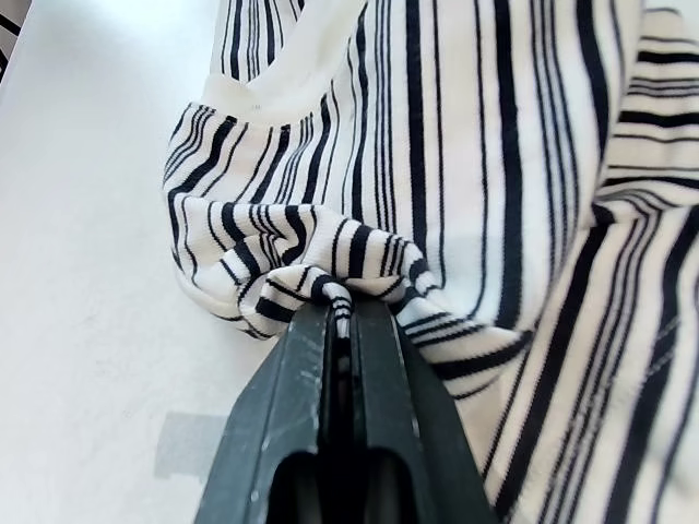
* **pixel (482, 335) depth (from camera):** 77 mm
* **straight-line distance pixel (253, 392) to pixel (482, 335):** 51 mm
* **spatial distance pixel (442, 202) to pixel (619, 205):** 51 mm
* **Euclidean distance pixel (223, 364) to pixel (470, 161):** 93 mm
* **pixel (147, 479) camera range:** 99 mm
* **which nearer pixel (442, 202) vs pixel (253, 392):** Pixel (253, 392)
